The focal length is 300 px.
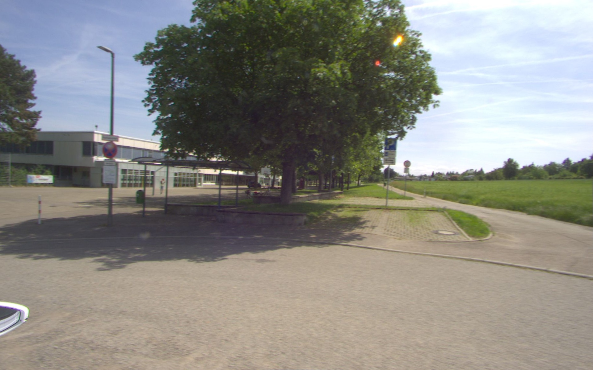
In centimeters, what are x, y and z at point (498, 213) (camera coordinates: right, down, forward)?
(1017, 112, 1529)

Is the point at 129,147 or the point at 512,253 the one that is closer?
the point at 512,253

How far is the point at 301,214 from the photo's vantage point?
10.8 metres

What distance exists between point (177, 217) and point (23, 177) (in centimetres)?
4180

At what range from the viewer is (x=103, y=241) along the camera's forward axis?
854 centimetres

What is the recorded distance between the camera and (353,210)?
14284 millimetres

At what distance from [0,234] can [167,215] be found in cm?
598

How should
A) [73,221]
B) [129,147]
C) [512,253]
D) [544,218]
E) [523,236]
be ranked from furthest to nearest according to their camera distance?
[129,147] → [544,218] → [73,221] → [523,236] → [512,253]

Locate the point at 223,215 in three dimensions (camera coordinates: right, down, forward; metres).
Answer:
(-2.87, 0.95, 11.84)

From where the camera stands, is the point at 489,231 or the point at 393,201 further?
the point at 393,201

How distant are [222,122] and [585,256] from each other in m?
10.7

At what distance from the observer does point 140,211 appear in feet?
52.5

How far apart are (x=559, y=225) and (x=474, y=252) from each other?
7254 millimetres

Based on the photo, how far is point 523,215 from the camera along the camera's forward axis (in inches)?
578

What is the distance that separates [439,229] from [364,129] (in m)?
4.62

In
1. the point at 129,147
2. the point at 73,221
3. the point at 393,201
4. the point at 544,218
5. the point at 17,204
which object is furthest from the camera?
the point at 129,147

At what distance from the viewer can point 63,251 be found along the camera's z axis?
290 inches

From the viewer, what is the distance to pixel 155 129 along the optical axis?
12.4 m

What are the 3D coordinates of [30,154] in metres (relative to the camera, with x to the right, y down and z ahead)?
(-44.37, -5.74, 50.47)

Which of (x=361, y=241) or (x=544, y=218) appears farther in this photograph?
(x=544, y=218)

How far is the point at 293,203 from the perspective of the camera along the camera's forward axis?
560 inches

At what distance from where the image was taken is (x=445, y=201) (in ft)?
81.2

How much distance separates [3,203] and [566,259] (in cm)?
2440
